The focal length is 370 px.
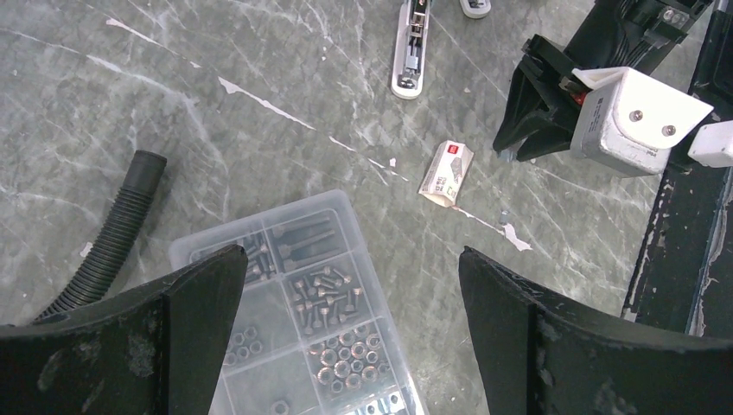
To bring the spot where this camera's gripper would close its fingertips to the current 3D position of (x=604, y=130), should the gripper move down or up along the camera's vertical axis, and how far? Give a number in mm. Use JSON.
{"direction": "up", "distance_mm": 58}

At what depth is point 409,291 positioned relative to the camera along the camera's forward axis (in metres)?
0.32

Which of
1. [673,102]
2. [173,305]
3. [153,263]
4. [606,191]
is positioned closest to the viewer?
[173,305]

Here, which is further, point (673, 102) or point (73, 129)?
point (73, 129)

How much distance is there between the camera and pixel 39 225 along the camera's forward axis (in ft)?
0.95

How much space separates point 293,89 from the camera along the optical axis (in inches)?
13.66

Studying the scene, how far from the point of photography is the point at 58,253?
0.944ft

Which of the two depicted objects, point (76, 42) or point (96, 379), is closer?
point (96, 379)

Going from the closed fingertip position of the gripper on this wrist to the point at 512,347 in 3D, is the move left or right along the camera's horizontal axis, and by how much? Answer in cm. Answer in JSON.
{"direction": "right", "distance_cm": 4.4}

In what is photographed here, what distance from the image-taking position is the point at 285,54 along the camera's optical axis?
1.161 feet

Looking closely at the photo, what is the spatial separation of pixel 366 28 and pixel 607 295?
1.138ft

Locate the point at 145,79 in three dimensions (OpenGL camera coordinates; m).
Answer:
(-0.196, 0.116, -0.329)

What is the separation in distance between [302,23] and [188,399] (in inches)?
13.83

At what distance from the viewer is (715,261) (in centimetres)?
36.5

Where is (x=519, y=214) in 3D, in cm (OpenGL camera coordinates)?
(14.5, -0.5, -35.2)

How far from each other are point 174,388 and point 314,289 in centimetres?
17.6

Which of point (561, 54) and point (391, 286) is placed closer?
point (561, 54)

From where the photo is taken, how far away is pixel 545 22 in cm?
40.8

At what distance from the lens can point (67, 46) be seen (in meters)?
0.33

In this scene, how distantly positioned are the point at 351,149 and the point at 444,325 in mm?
176

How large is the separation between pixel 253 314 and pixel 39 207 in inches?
7.81

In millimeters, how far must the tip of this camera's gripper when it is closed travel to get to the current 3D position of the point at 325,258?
129

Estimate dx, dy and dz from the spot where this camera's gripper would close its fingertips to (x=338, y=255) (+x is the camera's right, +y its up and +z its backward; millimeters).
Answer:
(-14, -16, -127)

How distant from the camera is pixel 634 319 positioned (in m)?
0.34

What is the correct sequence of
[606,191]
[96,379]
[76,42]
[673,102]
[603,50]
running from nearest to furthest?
[96,379] < [673,102] < [603,50] < [76,42] < [606,191]

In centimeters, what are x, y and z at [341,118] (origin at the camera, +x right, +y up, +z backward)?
(-2.3, 8.5, -34.7)

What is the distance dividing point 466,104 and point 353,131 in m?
0.12
